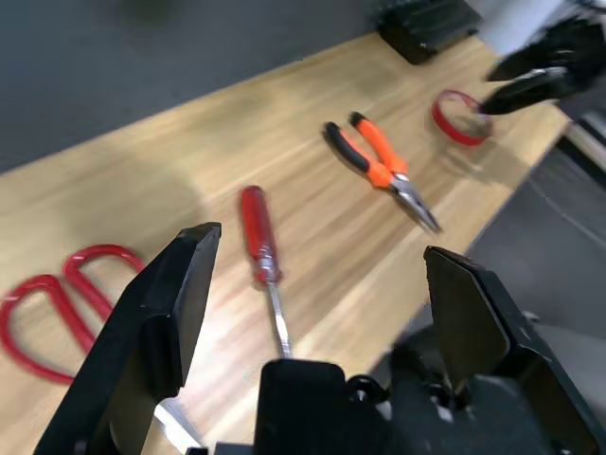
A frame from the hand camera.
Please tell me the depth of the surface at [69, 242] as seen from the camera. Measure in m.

Approx. 0.286 m.

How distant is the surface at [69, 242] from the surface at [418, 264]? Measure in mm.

Approx. 299 mm.

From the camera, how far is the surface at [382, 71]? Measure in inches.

Approx. 19.7 in.

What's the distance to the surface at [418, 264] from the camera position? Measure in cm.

Approx. 35.0 cm.

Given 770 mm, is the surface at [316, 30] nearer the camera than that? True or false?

True.

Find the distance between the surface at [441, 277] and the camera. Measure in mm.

Approx. 113 mm.

